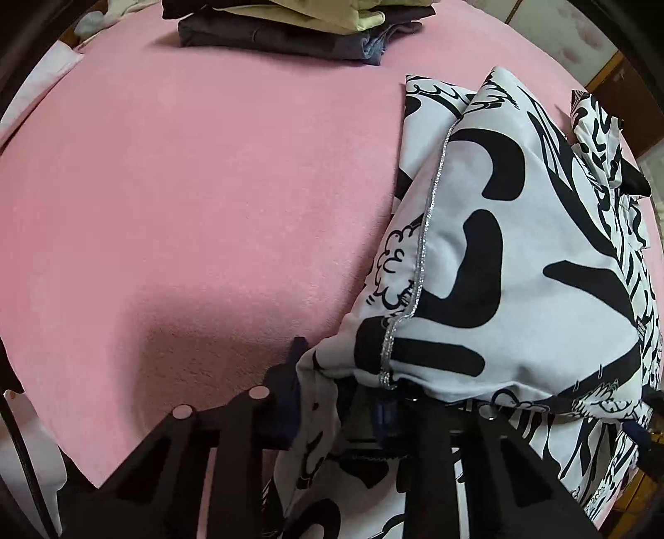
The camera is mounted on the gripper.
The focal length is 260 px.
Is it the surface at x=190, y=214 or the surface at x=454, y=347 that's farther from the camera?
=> The surface at x=190, y=214
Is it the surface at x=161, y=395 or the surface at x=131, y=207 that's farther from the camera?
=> The surface at x=131, y=207
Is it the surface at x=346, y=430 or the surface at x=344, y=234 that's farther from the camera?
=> The surface at x=344, y=234
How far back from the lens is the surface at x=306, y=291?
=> Approx. 150 mm
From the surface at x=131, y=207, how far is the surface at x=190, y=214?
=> Approx. 58 mm
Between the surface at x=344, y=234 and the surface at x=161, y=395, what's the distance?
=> Approx. 158 mm
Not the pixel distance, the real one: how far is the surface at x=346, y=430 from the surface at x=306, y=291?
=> Approx. 82 mm
